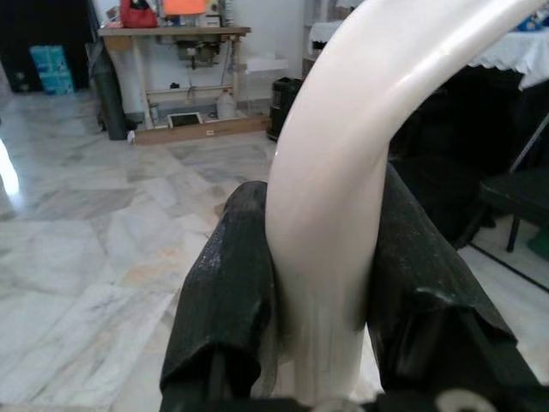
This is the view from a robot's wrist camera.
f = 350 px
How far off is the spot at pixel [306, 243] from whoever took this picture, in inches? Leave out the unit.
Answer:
2.4
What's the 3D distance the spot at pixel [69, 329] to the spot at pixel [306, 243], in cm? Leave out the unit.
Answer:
118.7
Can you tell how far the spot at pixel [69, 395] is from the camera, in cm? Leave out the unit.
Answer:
84.7
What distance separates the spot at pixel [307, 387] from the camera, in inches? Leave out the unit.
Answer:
3.1
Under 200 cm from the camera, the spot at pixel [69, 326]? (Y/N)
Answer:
Y
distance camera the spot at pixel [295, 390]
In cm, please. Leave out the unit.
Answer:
7.8
